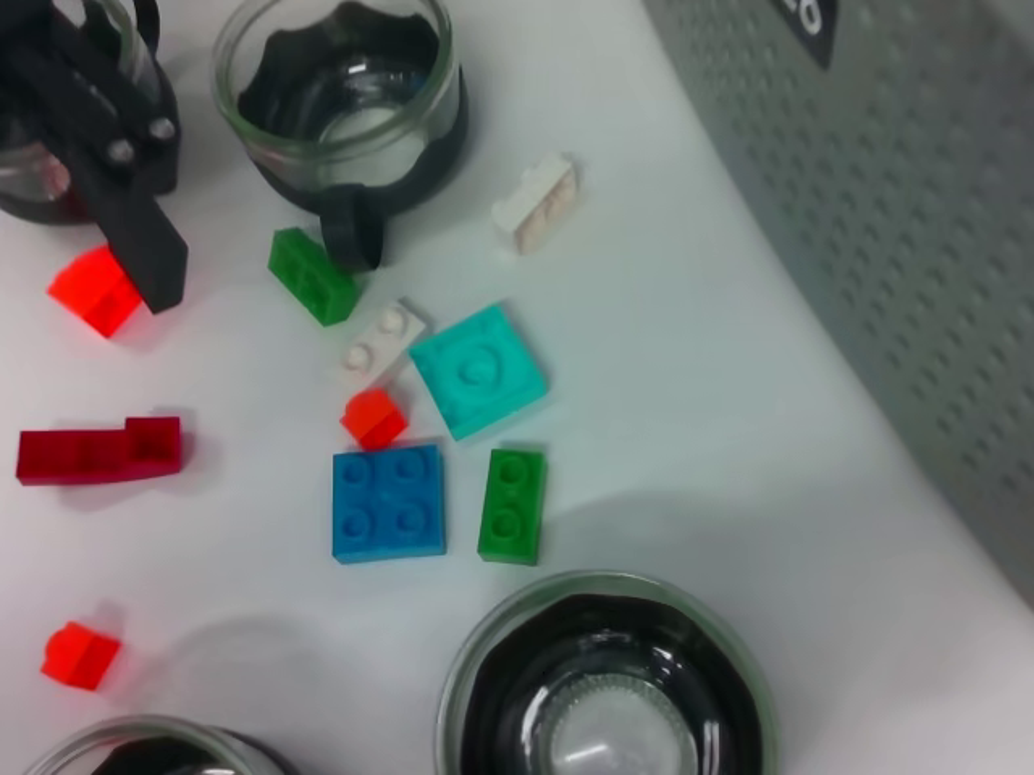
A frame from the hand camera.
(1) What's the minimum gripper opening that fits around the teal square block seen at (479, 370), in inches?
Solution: 1.3
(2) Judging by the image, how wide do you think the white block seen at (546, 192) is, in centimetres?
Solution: 1.6
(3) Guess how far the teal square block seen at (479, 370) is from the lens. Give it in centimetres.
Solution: 29.4
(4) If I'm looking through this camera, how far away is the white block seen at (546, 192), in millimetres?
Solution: 310
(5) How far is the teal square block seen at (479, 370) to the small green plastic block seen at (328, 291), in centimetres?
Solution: 5.5
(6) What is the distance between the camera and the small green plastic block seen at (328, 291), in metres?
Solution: 0.306
